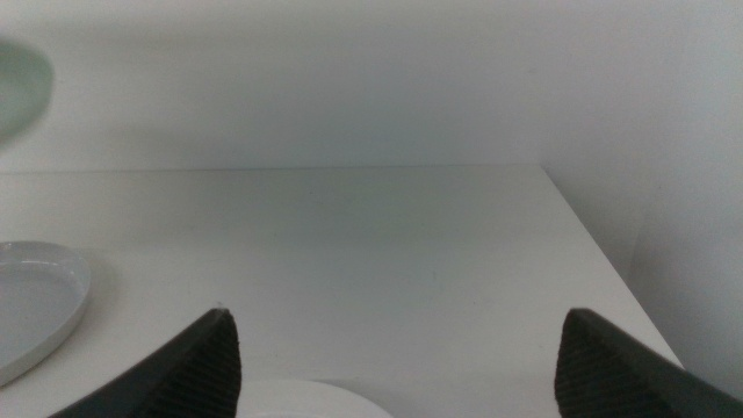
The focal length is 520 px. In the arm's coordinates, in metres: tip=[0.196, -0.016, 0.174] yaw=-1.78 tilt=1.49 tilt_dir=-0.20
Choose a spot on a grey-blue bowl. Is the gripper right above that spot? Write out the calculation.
Grey-blue bowl: pixel (29, 303)
Where the gripper would land: below the picture
Gap right in the picture ~ -0.272 m
Gap up in the picture ~ 0.238 m
Picture right, in the arm's axes = (cos(yaw), sin(yaw)) = (cos(-1.78), sin(-1.78)) = (-0.208, -0.978)
Picture up, in the arm's axes = (-sin(yaw), cos(yaw)) = (0.978, -0.208)
Move = gap right * picture right + gap up * picture up = -0.272 * (-0.208, -0.978) + 0.238 * (0.978, -0.208) = (0.289, 0.217) m
Goal = tip + move = (0.196, -0.016) + (0.289, 0.217) = (0.485, 0.201) m
Length of the move = sqrt(0.289**2 + 0.217**2) = 0.361 m
Lined up (within 0.02 m)? 0.361 >= 0.02, so no
